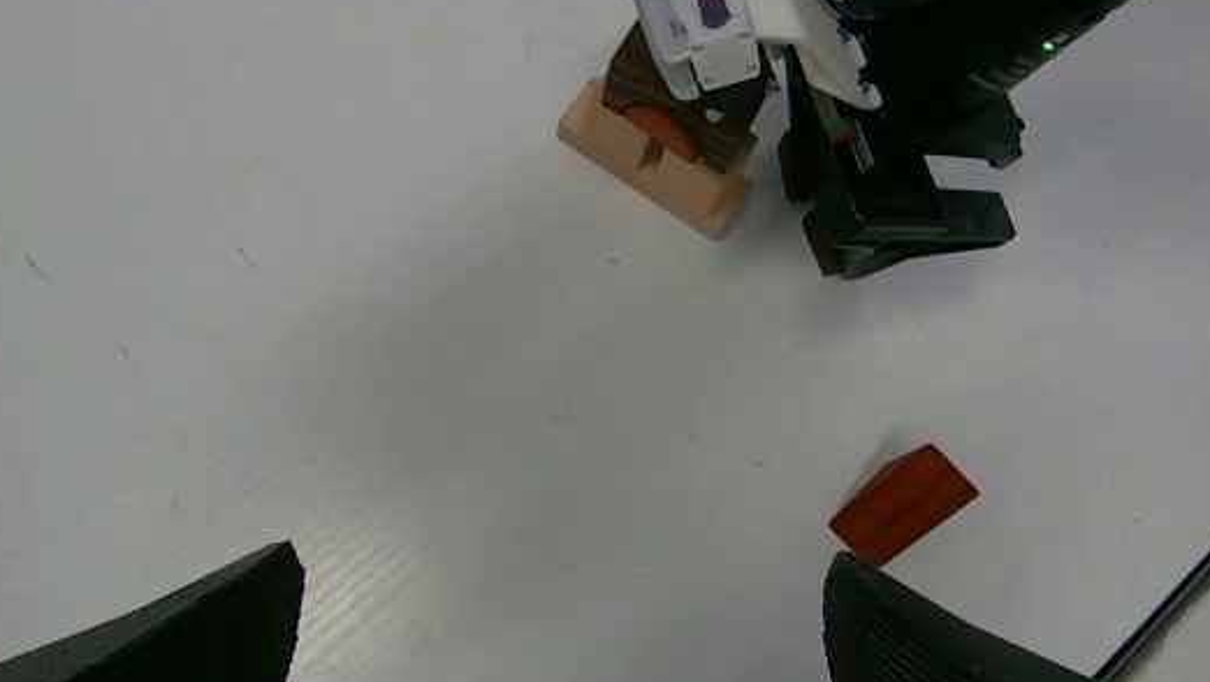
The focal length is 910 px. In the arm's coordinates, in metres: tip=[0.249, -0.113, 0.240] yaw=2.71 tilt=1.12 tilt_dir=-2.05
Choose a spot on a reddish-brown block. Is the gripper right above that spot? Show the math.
Reddish-brown block: at (916, 488)
Where the gripper would land: (524, 630)
Gap right in the picture: about 0.161 m
Gap up in the picture: about 0.060 m
Picture right, in the arm's axes = (cos(yaw), sin(yaw)) = (cos(2.71), sin(2.71)) = (-0.908, 0.418)
Picture up, in the arm's axes = (-sin(yaw), cos(yaw)) = (-0.418, -0.908)
Move = gap right * picture right + gap up * picture up = 0.161 * (-0.908, 0.418) + 0.060 * (-0.418, -0.908) = (-0.171, 0.013) m
New position = tip + move = (0.249, -0.113) + (-0.171, 0.013) = (0.078, -0.100) m
Length of the move = sqrt((-0.171)^2 + 0.013^2) = 0.171 m
Lined up (within 0.02 m)? 0.171 >= 0.02, so no
